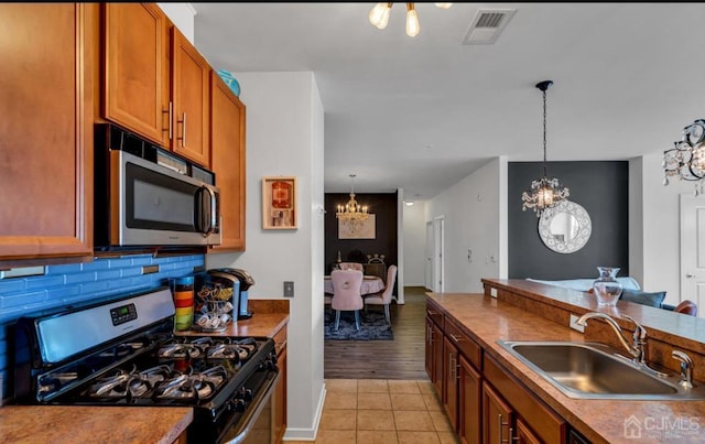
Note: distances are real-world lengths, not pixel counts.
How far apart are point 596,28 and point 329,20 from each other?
143cm

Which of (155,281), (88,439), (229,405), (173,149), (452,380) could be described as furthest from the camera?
(452,380)

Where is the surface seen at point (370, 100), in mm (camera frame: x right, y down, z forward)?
(148, -988, 3068)

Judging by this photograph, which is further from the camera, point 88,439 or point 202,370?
point 202,370

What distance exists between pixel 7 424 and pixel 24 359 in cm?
22

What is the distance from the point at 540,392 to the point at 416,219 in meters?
9.77

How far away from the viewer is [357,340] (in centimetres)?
489

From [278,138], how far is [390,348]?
10.1 ft

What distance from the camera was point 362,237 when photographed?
8.38 m

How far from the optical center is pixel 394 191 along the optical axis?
322 inches

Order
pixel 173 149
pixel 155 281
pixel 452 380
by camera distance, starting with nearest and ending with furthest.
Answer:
pixel 173 149 < pixel 155 281 < pixel 452 380

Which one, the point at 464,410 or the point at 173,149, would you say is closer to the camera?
the point at 173,149

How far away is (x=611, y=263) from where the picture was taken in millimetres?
5332

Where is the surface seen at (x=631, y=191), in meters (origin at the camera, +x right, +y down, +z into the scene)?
(3.94, -0.43, 5.30)

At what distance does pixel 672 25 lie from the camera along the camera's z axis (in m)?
2.03

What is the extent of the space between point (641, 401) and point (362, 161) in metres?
4.42

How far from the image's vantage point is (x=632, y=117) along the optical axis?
350 cm

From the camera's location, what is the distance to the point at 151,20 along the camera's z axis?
145 cm

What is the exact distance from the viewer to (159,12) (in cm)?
150

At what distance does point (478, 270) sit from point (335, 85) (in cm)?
404

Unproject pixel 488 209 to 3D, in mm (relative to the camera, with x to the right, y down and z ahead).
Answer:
(1964, -175, 5434)

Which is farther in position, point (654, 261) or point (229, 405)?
point (654, 261)

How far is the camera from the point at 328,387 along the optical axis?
3406 millimetres
